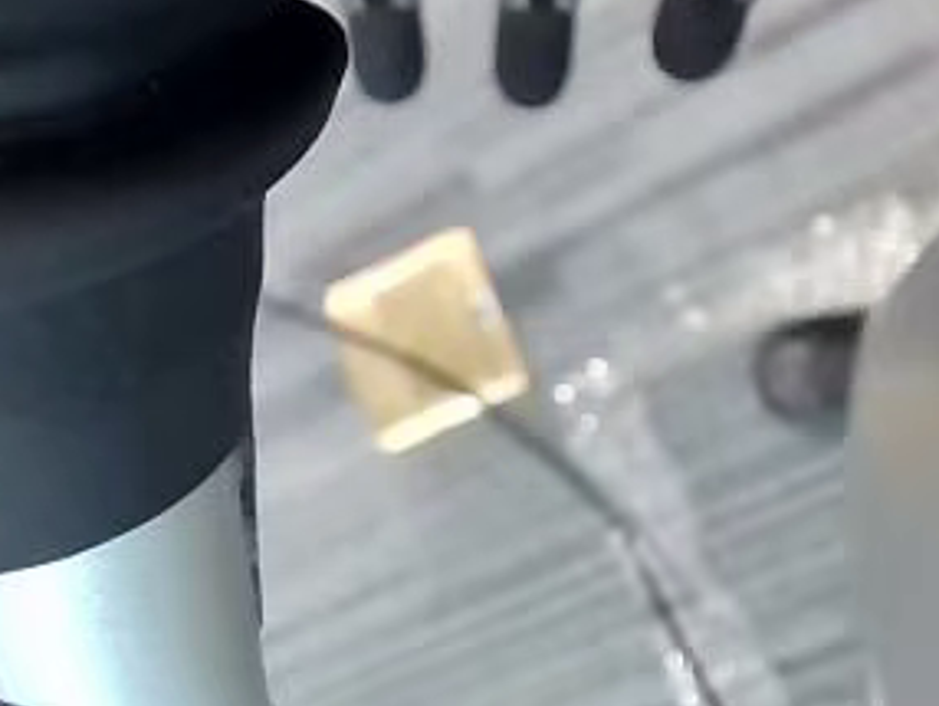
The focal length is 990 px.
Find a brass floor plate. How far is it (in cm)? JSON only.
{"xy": [431, 303], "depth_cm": 69.7}
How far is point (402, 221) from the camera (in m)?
0.704
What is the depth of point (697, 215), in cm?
65.5
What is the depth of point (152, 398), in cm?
6.9
